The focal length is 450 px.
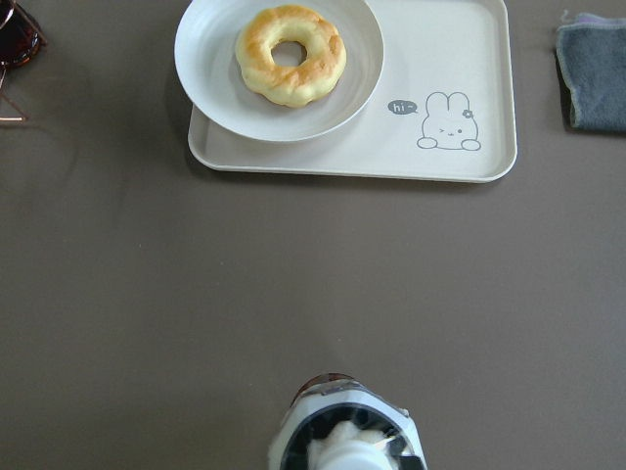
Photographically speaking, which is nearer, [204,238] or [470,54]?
[204,238]

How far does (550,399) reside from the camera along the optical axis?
1.198 feet

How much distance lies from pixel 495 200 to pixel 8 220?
0.452m

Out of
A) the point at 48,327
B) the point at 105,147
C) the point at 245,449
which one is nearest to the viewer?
the point at 245,449

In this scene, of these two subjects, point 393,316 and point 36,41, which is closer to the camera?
point 393,316

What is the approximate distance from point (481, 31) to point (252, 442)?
1.470ft

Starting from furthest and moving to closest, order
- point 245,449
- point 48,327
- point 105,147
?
1. point 105,147
2. point 48,327
3. point 245,449

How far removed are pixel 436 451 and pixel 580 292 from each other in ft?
0.600

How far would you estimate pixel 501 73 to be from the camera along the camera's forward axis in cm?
45.2

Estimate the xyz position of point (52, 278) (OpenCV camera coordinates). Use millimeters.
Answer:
(-234, 40, 403)

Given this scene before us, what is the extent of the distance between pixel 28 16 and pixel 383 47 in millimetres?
361

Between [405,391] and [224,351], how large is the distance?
0.154 meters

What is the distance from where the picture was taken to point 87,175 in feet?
1.416

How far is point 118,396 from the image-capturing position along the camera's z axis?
1.225 feet

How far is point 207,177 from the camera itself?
428 millimetres

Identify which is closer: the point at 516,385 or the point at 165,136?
the point at 516,385

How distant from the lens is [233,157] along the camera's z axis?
0.430 metres

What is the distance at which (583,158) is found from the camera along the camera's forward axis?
425mm

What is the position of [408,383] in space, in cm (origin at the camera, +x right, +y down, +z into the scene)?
(7.7, 12.3, 37.1)

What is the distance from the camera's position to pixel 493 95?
44.5 cm

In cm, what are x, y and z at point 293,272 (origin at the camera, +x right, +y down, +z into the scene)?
(-1.8, 3.5, 40.0)

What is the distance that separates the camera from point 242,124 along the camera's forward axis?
0.427 meters

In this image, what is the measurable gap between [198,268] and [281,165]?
0.399ft
